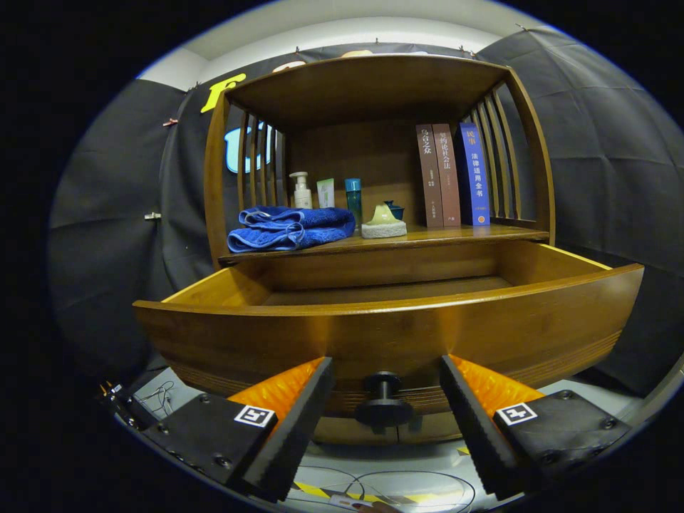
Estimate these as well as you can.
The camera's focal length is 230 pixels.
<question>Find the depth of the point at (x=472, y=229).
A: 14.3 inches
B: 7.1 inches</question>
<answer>A</answer>
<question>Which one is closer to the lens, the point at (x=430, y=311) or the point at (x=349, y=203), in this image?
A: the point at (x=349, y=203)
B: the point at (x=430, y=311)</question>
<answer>B</answer>
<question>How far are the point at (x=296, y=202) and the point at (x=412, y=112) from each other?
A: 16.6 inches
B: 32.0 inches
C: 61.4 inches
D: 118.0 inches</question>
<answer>A</answer>
